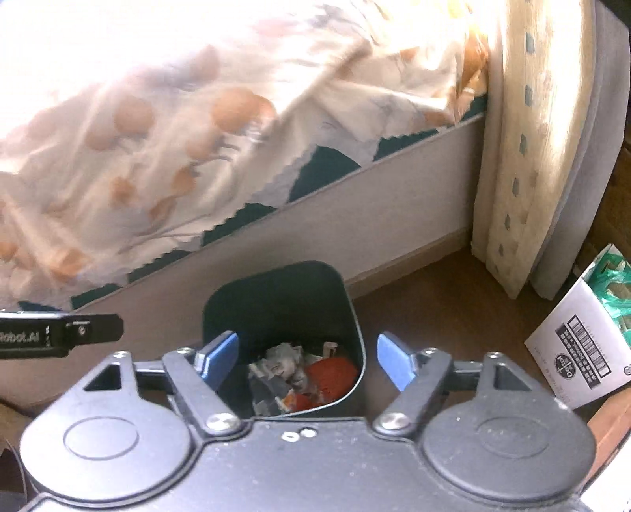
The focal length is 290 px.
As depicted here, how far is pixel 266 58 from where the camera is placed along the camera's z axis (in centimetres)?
27.4

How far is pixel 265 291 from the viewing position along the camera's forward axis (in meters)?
0.519

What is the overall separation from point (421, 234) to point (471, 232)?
175mm

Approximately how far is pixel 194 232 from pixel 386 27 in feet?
1.274

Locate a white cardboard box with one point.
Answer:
[583, 354]

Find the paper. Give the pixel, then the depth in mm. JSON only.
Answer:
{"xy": [284, 362], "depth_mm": 531}

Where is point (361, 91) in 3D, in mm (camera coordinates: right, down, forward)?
(69, -196, 291)

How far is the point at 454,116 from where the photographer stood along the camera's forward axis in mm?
333

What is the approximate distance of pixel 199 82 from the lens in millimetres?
277

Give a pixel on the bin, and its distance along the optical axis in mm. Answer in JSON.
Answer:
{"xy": [284, 299], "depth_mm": 540}

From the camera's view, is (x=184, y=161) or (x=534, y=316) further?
(x=534, y=316)

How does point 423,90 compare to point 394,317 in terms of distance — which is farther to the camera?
point 394,317

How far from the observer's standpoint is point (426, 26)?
0.930 feet

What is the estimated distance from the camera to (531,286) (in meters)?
0.547

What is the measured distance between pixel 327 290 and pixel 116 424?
0.469 metres

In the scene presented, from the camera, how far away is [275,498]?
0.034 metres

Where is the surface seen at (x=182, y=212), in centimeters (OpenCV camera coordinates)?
(-15.2, -6.2, 34.5)

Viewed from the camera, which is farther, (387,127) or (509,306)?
(509,306)

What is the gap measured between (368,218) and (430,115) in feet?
0.842

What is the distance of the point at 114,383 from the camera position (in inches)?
2.78
